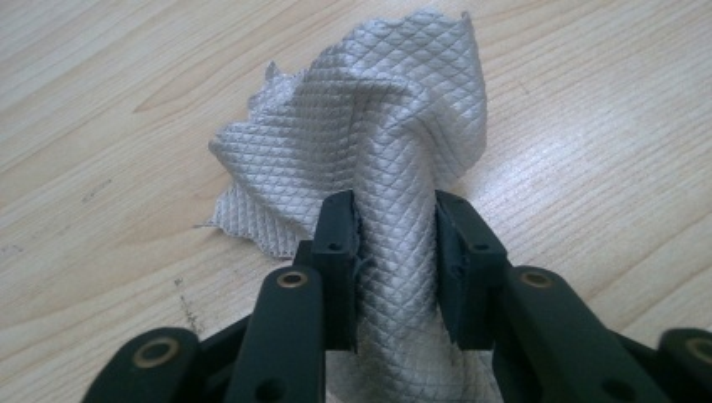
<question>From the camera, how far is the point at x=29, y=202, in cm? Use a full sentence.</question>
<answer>The distance between the lens and the point at x=29, y=202 is 15.2 centimetres.</answer>
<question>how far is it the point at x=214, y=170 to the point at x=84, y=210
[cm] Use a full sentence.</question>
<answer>The point at x=84, y=210 lies at a distance from the point at x=214, y=170 of about 5.6 centimetres.</answer>
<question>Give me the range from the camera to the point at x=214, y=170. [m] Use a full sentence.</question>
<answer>Seen from the camera, the point at x=214, y=170 lies at a depth of 0.141 metres.</answer>
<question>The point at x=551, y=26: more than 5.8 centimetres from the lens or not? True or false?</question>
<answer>true</answer>
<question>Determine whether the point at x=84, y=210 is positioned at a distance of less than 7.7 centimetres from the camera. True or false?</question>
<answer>false</answer>
